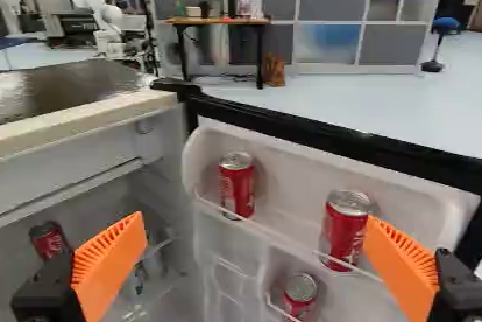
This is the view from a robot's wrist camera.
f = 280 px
Input: Which of the shelf rail at (269,233) or the outer can at (345,229) does not have the other one to its right, from the camera's view?
Output: the outer can
Input: For someone facing the lens head-on, which arm, left or right, would have to reach across their body to touch the outer can at (345,229)?
Output: right
Input: An arrow in the image starts at the open fridge door at (340,142) and ends at the hinge-side can at (235,184). Ignoring vertical movement, which way does it point, left or right?
Output: left
Input: A cursor meant for the hinge-side can at (235,184) was placed on the open fridge door at (340,142) by mistake. Which direction, as seen in this photo, corrects it: right or left?
Output: left
Input: After rotating the image 180 degrees, would the shelf rail at (269,233) be shown higher than the hinge-side can at (235,184)?
Output: yes
